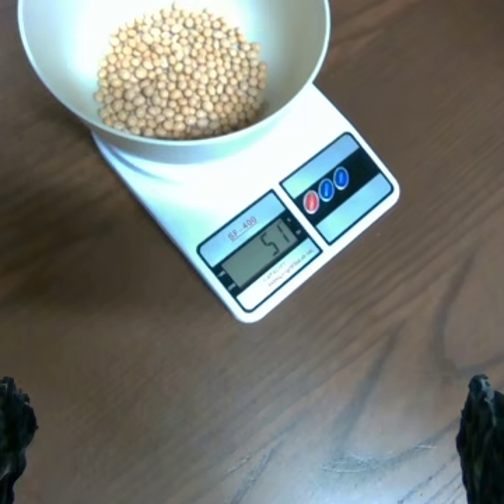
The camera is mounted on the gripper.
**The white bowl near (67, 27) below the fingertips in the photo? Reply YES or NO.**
NO

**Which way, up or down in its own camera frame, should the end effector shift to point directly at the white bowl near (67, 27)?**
Up

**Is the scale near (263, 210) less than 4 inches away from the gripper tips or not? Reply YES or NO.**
NO

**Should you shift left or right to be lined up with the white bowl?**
Left

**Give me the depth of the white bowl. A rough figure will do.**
11 inches

